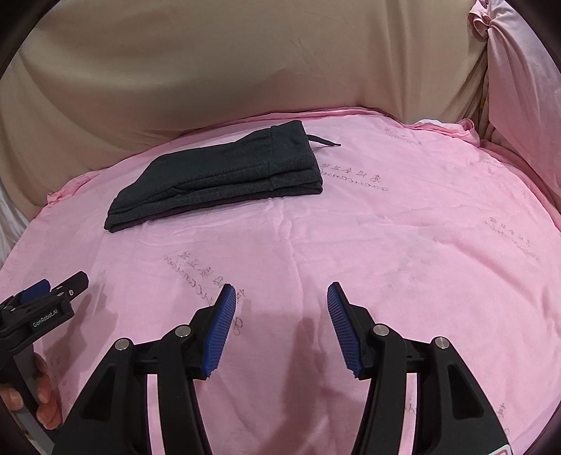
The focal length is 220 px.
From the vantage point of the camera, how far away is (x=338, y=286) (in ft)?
0.374

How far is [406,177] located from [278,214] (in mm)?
180

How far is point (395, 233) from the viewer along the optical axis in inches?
7.28

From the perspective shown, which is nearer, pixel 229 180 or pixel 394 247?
pixel 394 247

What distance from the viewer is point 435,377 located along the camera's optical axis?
4.9 cm

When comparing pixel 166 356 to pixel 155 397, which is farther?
pixel 155 397

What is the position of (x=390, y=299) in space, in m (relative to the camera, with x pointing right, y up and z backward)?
(0.079, -0.048, -0.141)

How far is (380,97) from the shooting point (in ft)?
1.243

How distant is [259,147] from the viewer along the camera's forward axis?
0.957ft

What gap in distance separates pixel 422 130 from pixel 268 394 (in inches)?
20.75

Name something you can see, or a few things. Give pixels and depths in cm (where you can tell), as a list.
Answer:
- bunched pink cloth (512, 70)
- pink sheet (421, 228): 18.4 cm
- pants (224, 175): 23.5 cm
- drawstring (324, 142): 32.5 cm

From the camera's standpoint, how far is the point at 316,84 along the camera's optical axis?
0.352 m

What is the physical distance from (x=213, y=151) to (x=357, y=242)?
0.938 ft

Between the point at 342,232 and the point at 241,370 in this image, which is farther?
the point at 342,232

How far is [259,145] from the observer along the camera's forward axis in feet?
0.965

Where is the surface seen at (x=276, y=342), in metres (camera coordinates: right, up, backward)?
(-0.004, -0.071, -0.131)

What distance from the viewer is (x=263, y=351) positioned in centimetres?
12.8

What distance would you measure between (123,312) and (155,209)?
13.7cm
